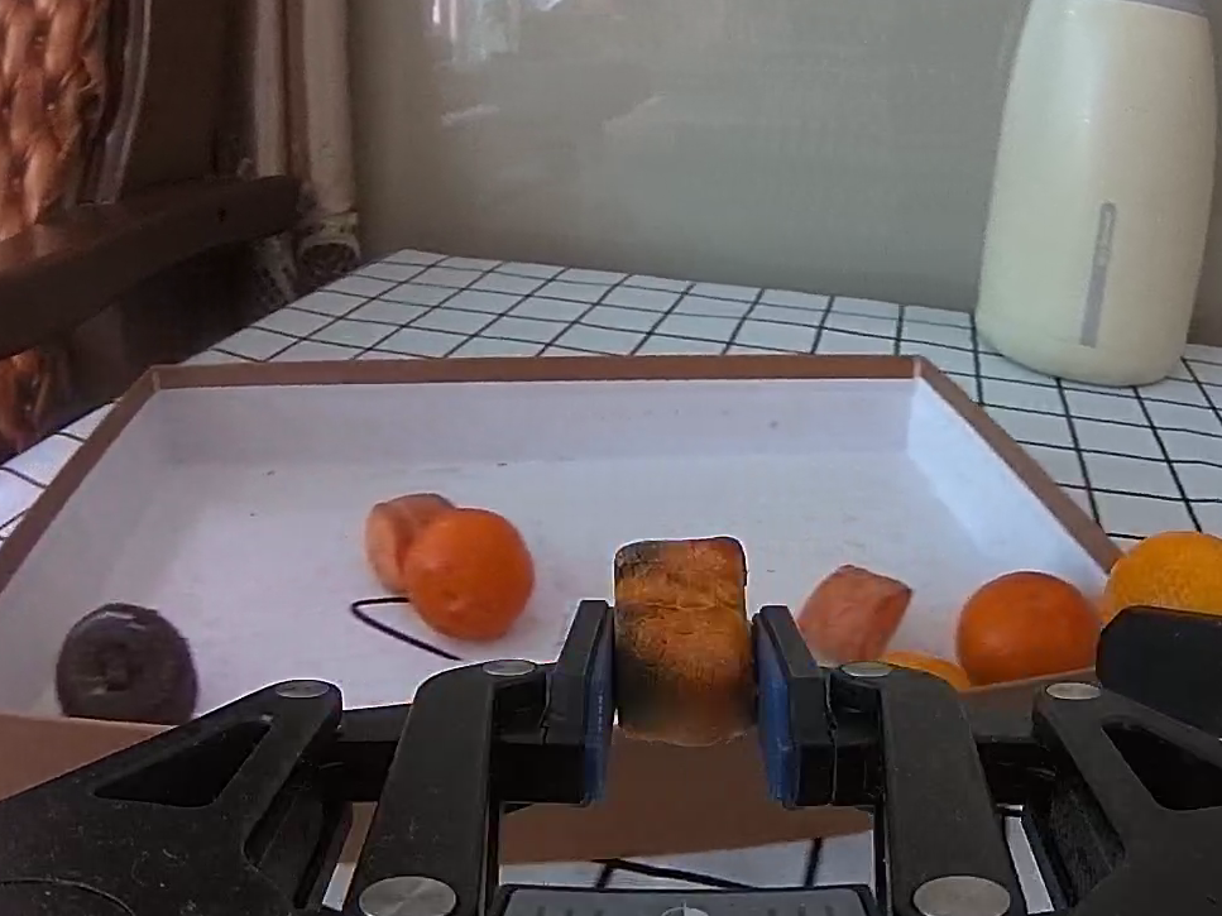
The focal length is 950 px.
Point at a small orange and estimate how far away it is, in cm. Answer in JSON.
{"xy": [465, 562], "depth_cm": 26.6}
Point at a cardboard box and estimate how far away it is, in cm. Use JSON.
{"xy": [219, 494], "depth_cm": 34.6}
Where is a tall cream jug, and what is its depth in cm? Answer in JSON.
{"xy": [1103, 163], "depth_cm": 45.8}
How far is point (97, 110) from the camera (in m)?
0.537
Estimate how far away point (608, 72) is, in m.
0.653
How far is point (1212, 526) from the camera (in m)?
0.361
